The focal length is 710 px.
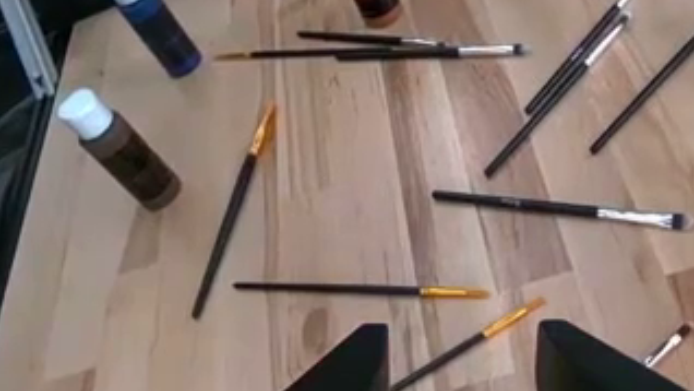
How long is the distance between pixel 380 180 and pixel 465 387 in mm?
159

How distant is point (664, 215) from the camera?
0.375m

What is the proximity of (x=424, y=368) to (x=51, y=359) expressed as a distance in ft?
0.868

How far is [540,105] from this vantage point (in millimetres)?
454

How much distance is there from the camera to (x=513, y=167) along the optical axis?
435 millimetres

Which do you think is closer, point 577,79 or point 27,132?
point 577,79

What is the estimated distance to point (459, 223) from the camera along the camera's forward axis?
16.74 inches

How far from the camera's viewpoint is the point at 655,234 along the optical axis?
37.1 centimetres

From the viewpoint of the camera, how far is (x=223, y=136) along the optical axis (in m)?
0.561

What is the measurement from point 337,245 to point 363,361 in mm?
363

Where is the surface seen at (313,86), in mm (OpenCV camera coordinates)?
(-25, -83, 556)

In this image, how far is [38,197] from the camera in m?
0.604

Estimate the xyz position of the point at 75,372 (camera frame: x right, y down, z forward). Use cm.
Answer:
(-17.5, 11.5, 47.3)

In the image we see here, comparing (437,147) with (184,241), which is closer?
(437,147)

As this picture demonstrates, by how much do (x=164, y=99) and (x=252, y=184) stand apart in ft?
0.505

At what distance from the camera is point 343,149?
1.645 feet

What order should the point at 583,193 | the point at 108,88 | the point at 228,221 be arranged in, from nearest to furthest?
the point at 583,193 → the point at 228,221 → the point at 108,88

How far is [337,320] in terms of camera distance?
0.418m

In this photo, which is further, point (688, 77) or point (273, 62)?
point (273, 62)

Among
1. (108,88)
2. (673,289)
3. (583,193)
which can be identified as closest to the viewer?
(673,289)

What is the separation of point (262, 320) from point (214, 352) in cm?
3.5

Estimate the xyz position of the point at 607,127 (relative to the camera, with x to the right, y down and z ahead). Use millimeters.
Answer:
(160, -41, 425)

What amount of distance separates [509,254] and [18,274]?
375mm
